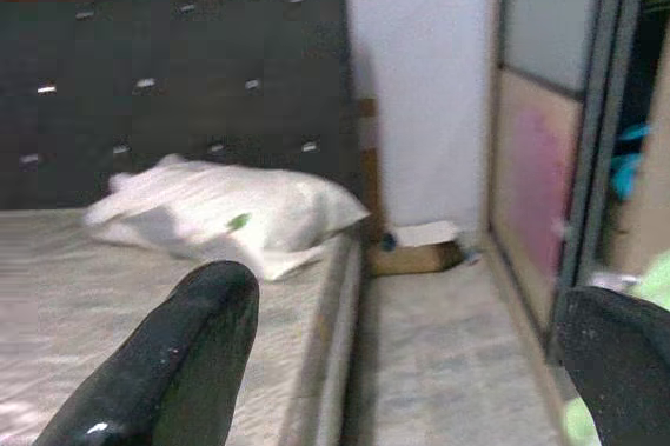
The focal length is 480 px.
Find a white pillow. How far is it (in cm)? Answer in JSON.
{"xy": [265, 219], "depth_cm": 98.4}
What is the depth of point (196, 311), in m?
0.075
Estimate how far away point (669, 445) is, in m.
0.070
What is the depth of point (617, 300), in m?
0.087
